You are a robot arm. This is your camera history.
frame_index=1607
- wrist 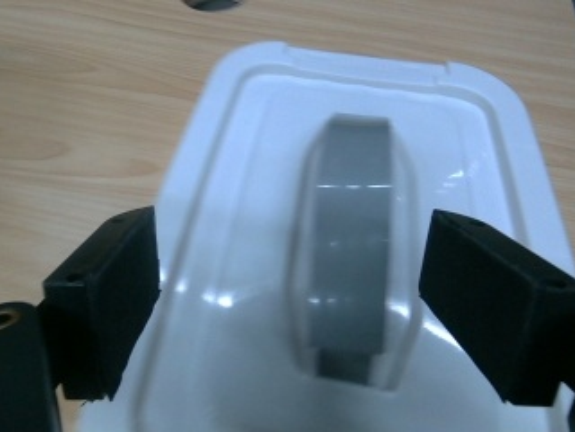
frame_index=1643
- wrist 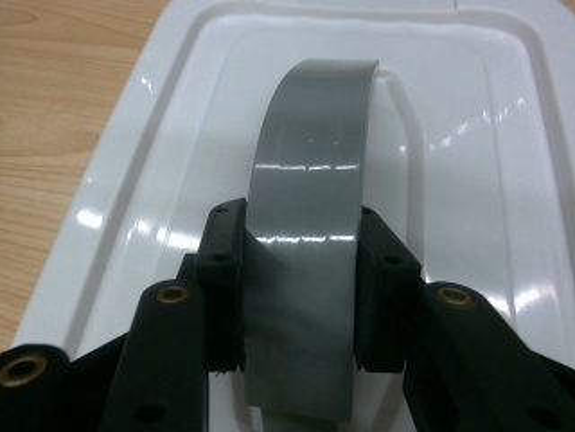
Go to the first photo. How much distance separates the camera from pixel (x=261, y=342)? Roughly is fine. ~15 centimetres
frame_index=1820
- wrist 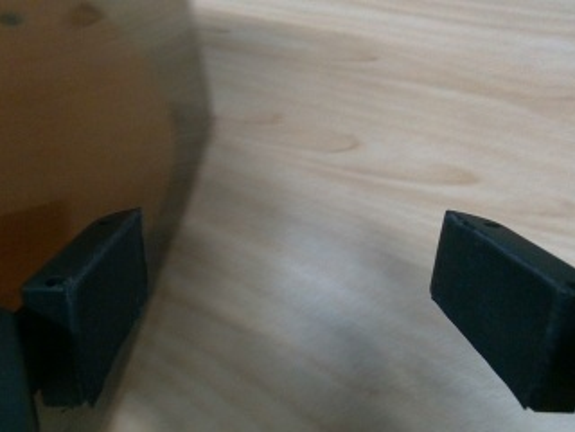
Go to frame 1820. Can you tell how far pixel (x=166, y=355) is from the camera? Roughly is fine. ~13 centimetres
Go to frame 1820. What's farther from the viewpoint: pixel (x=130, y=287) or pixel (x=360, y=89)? pixel (x=360, y=89)
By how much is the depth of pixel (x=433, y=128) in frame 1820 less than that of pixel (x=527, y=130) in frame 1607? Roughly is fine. 4 centimetres
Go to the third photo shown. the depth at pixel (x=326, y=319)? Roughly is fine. ~14 centimetres
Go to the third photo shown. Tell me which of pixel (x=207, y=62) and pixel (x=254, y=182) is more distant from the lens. pixel (x=207, y=62)
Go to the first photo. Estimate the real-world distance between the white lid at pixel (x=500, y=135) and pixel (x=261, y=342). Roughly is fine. ~17 centimetres
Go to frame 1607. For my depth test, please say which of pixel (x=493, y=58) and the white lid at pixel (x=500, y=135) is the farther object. pixel (x=493, y=58)
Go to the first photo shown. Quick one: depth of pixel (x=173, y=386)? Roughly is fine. ~14 centimetres
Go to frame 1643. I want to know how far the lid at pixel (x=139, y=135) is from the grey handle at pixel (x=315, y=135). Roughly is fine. ~9 centimetres
